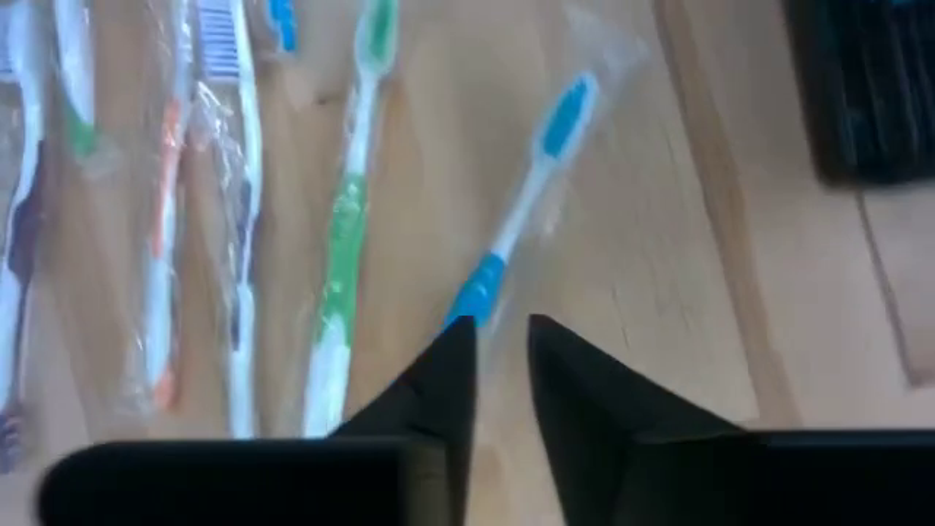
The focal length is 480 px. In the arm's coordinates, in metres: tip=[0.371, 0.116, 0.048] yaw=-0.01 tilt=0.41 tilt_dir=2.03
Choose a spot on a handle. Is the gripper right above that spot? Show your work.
Handle: at (475, 301)
Going straight down, the gripper lands at: (528, 312)
Gap right in the image ~ -0.017 m
Gap up in the image ~ 0.005 m
Image right, in the arm's axes = (cos(yaw), sin(yaw)) = (cos(-0.01), sin(-0.01)) = (1.000, -0.010)
Image up, in the arm's axes = (-sin(yaw), cos(yaw)) = (0.010, 1.000)
Move = gap right * image right + gap up * image up = -0.017 * (1.000, -0.010) + 0.005 * (0.010, 1.000) = (-0.017, 0.005) m
Target = tip + move = (0.371, 0.116) + (-0.017, 0.005) = (0.354, 0.121) m
Distance to move = sqrt((-0.017)**2 + 0.005**2) = 0.018 m
Lined up (within 0.02 m)? 0.018 < 0.02, so yes
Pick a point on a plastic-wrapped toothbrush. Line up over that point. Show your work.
Plastic-wrapped toothbrush: at (24, 233)
Going straight down, the gripper lands at: (528, 312)
Gap right in the image ~ -0.196 m
Gap up in the image ~ 0.029 m
Image right, in the arm's axes = (cos(yaw), sin(yaw)) = (cos(-0.01), sin(-0.01)) = (1.000, -0.010)
Image up, in the arm's axes = (-sin(yaw), cos(yaw)) = (0.010, 1.000)
Move = gap right * image right + gap up * image up = -0.196 * (1.000, -0.010) + 0.029 * (0.010, 1.000) = (-0.196, 0.031) m
Target = tip + move = (0.371, 0.116) + (-0.196, 0.031) = (0.175, 0.147) m
Distance to move = sqrt((-0.196)**2 + 0.031**2) = 0.198 m
Lined up to begin with (within 0.02 m)? 0.198 >= 0.02, so no
